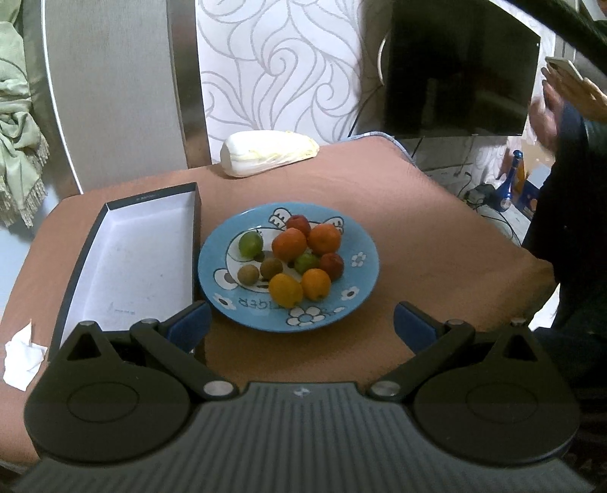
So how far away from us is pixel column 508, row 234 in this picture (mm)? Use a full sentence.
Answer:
Judging by eye, pixel column 508, row 234 is 978 millimeters from the camera.
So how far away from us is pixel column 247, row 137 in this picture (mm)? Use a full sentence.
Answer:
Judging by eye, pixel column 247, row 137 is 485 millimeters from the camera.
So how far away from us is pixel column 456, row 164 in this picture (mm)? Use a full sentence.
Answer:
Judging by eye, pixel column 456, row 164 is 1033 millimeters from the camera.
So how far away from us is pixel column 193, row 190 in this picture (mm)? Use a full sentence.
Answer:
Judging by eye, pixel column 193, row 190 is 427 millimeters from the camera.
